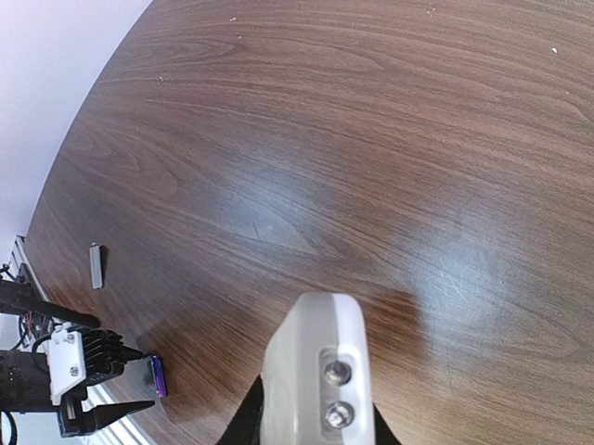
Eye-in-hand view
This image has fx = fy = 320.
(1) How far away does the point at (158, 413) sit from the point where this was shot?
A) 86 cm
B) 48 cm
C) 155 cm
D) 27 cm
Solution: D)
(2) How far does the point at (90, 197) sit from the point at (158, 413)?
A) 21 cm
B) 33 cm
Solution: B)
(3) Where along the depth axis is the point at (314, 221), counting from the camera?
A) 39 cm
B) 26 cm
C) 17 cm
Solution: B)
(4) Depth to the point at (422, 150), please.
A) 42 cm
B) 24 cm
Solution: B)
